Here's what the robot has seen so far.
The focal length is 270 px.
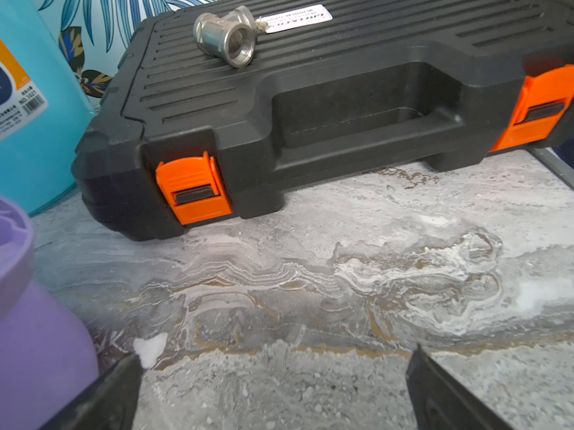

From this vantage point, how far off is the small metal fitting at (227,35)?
Its depth is about 18.5 centimetres.
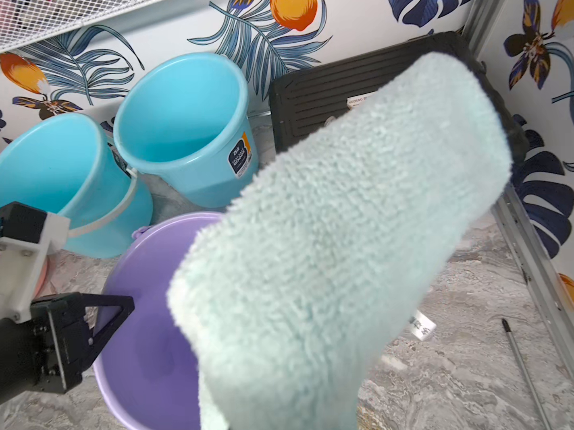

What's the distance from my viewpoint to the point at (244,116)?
The camera is 38.9 centimetres from the point at (244,116).
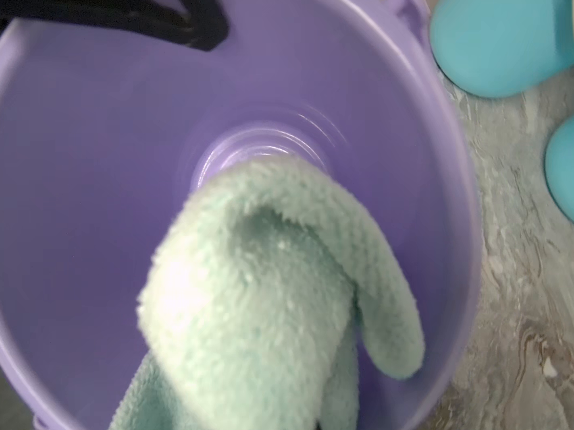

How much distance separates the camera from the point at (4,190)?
Somewhere near 11.3 centimetres.
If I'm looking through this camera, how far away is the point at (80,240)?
It's roughly 14.4 centimetres from the lens.
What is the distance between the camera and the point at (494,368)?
Estimated at 33.7 centimetres.
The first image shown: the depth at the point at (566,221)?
Close to 17.2 centimetres.
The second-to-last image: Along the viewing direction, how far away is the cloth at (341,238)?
Depth: 6.9 centimetres.
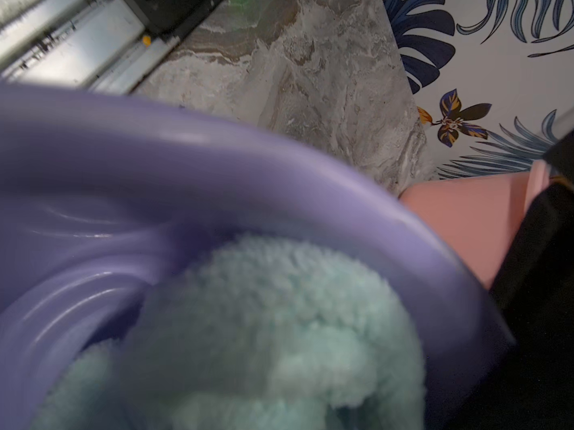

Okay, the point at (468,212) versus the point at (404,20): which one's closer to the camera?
Looks like the point at (468,212).
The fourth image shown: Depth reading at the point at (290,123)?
I'd estimate 30.8 centimetres.
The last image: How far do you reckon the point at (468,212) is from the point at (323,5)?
Approximately 33.0 centimetres.
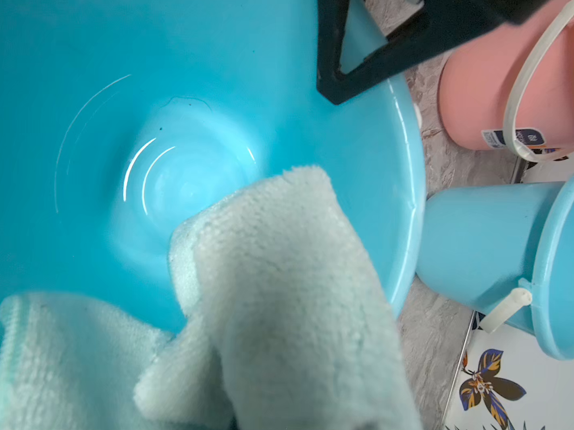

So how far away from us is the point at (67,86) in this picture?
I'd estimate 16.2 centimetres.
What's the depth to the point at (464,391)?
The depth is 59.9 centimetres.
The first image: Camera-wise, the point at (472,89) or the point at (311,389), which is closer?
The nearer one is the point at (311,389).
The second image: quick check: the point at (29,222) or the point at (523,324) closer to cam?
I'd say the point at (29,222).
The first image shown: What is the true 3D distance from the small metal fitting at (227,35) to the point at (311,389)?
Around 20.8 centimetres.
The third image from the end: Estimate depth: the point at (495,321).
Somewhere near 34.9 centimetres.
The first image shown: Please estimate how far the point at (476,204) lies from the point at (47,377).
25.1 centimetres or so.
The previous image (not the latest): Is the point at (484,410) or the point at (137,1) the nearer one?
The point at (484,410), by the look of it.
